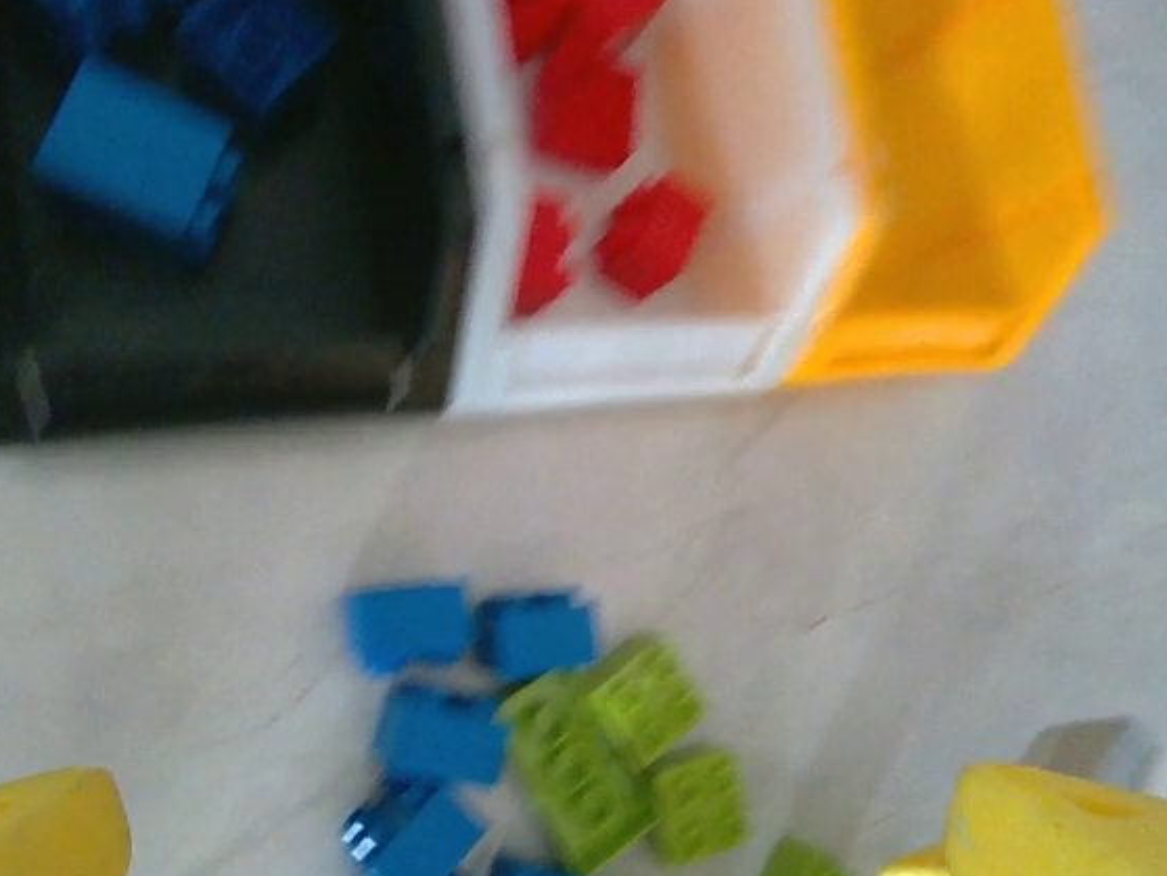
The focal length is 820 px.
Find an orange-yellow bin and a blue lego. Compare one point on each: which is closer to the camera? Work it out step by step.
Orange-yellow bin: at (979, 172), depth ~ 32.1 cm
Blue lego: at (151, 162), depth ~ 21.4 cm
Compare the depths: 21.4 < 32.1
Closer to the camera: blue lego
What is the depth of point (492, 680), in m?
0.267
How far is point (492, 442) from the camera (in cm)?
27.9
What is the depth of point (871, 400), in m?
0.345
